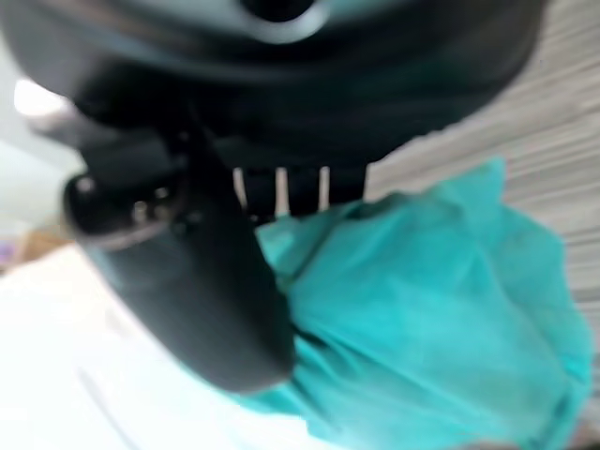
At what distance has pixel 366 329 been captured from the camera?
0.350ft

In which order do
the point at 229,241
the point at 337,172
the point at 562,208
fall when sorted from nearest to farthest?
the point at 229,241, the point at 337,172, the point at 562,208

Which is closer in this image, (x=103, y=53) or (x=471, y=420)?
(x=103, y=53)

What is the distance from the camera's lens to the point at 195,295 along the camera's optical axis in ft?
0.197

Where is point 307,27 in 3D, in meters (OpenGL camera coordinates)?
(0.001, 0.030, -0.041)

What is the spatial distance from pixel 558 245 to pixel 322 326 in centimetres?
11.3

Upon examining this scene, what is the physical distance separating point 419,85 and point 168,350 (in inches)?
3.21

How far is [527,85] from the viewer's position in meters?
0.642

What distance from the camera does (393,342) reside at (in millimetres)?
110

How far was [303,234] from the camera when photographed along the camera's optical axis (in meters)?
0.112

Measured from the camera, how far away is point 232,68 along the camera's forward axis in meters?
0.046

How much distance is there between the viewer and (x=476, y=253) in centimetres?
10.8

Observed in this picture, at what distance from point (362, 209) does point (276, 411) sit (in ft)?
0.305

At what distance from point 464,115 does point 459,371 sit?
9.9cm

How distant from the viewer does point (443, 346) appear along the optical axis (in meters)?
0.111

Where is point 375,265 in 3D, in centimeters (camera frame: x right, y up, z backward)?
(2.8, -1.2, -10.4)

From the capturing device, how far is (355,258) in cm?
10.3

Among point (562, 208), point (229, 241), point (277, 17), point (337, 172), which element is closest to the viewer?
point (277, 17)

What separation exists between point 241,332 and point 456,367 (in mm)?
92

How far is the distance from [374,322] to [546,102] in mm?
779

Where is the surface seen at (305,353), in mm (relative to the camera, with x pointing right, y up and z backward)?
(2, -48, -112)

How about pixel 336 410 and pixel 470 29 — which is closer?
pixel 470 29

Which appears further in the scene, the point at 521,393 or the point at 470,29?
the point at 521,393
